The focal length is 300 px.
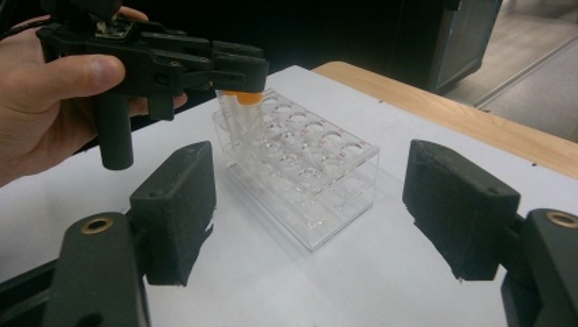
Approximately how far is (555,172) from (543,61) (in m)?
2.300

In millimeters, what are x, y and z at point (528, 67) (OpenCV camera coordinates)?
(1569, -630, 1927)

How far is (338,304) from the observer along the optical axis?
0.222m

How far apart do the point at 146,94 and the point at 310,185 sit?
12.7 cm

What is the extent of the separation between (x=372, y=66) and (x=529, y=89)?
3.503 feet

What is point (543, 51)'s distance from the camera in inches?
82.48

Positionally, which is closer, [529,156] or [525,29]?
[529,156]

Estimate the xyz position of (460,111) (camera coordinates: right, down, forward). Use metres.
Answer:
(0.253, -0.077, 0.435)

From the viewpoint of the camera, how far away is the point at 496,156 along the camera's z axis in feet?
1.072

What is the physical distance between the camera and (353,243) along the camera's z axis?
0.261 metres

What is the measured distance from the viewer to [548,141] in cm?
36.8

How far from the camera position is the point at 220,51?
0.224m

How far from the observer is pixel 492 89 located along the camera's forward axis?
1.757 metres

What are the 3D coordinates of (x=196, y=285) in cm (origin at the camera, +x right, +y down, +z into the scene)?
(-7.6, 10.1, 24.4)

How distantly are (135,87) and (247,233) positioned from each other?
0.521 feet

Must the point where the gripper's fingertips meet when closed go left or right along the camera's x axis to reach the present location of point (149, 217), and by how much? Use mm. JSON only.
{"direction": "left", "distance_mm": 41}

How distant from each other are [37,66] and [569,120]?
2.028 meters

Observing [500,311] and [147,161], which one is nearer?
[500,311]

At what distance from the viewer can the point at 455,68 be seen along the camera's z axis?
5.310 feet

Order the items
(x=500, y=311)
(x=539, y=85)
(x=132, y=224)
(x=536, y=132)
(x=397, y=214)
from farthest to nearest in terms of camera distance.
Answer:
(x=539, y=85) → (x=536, y=132) → (x=397, y=214) → (x=500, y=311) → (x=132, y=224)

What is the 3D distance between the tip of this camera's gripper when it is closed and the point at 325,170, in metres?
0.122

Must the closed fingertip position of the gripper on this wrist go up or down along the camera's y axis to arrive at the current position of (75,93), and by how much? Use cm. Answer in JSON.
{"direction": "up", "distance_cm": 4.9}

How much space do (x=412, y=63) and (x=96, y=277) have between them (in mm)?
1555

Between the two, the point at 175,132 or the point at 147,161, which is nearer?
the point at 147,161

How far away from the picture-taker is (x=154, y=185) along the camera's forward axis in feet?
0.238

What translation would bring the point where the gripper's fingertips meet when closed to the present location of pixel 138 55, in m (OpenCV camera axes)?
(-0.098, -0.071, 0.063)

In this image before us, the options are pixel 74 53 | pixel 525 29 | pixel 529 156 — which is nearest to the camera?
pixel 74 53
